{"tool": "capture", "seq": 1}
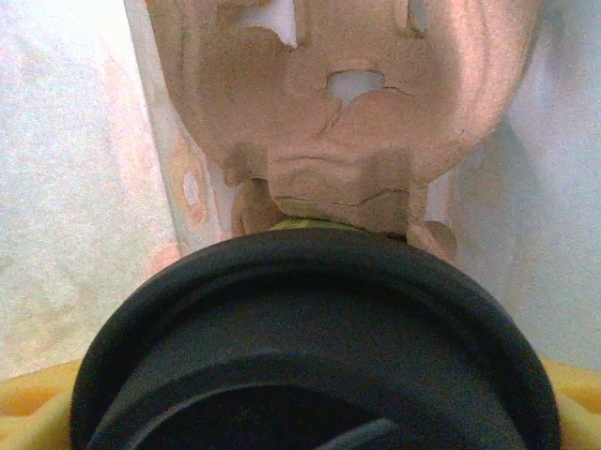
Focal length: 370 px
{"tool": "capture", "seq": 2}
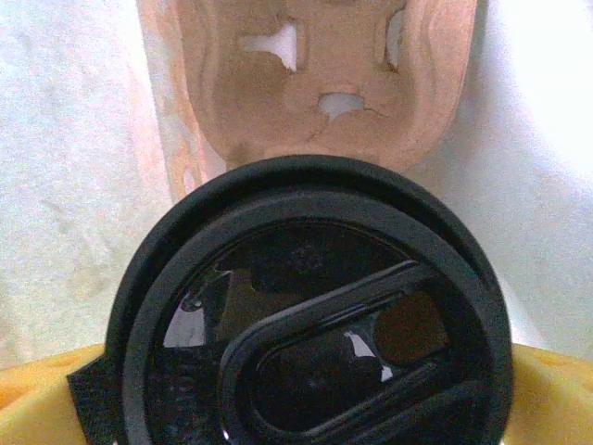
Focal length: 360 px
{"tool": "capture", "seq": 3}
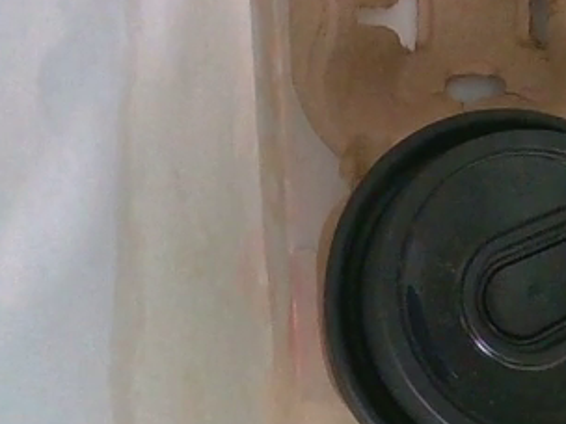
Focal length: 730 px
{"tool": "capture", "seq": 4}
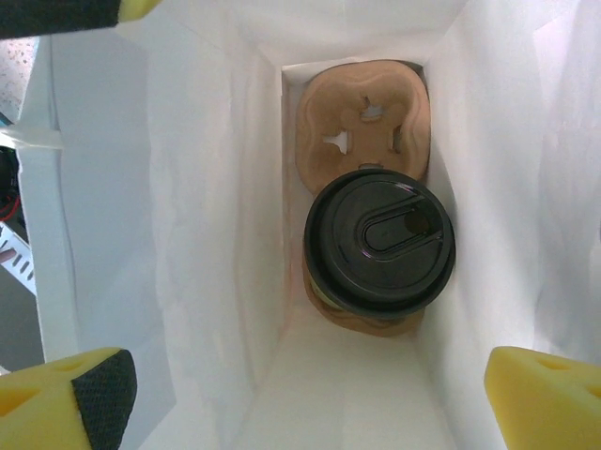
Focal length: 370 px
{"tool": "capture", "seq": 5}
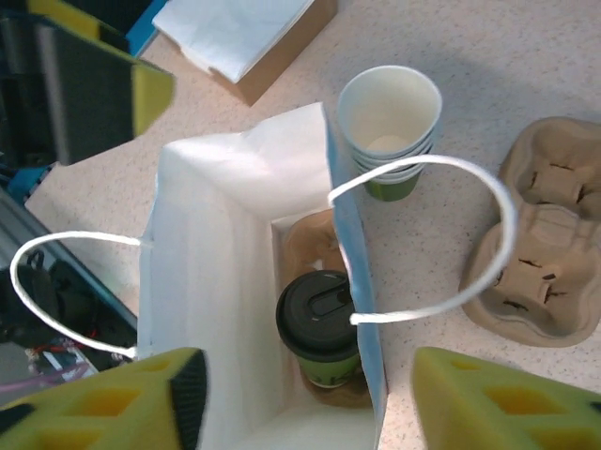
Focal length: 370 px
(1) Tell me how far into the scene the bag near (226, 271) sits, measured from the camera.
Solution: It's 13.0 inches away.
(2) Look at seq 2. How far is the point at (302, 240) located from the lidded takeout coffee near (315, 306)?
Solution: Around 0.6 inches, point to point.
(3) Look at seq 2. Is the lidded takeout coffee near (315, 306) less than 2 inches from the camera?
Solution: No
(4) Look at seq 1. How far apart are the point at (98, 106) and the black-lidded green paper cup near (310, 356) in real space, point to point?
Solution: I get 5.8 inches.
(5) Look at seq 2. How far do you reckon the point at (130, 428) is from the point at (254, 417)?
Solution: My estimate is 1.1 inches.
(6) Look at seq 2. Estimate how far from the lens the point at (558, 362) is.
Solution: That's 3.0 inches.
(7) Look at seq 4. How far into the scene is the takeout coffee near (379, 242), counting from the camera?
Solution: The camera is 7.9 inches from the takeout coffee near (379, 242).
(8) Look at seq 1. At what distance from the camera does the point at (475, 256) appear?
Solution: 7.2 inches or so.
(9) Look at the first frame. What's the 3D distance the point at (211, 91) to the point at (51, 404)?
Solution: The distance is about 3.6 inches.
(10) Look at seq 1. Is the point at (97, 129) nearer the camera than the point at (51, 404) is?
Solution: No
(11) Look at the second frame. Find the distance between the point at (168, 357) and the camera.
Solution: Maybe 3.1 inches.
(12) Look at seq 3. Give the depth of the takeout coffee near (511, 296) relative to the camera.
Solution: Maybe 5.8 inches.
